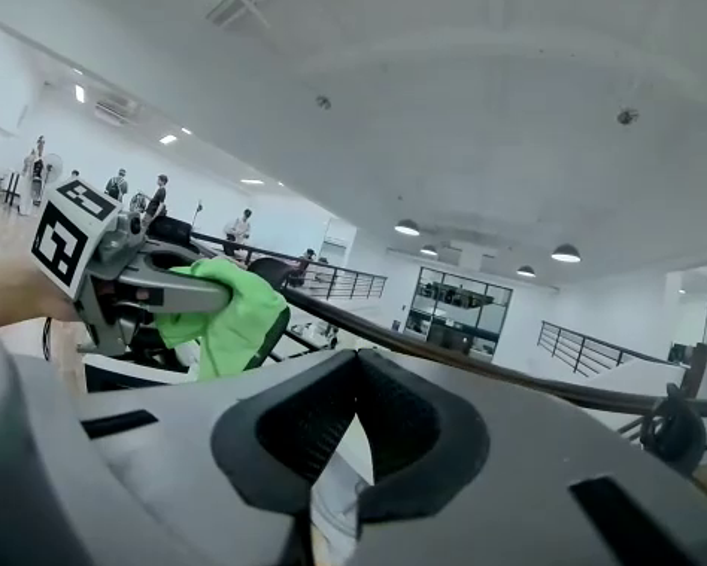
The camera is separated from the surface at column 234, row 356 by 0.24 m.
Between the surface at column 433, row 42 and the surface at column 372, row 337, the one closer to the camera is the surface at column 372, row 337.
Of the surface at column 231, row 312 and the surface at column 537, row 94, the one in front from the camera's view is the surface at column 231, row 312.
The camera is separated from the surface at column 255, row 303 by 0.23 m.
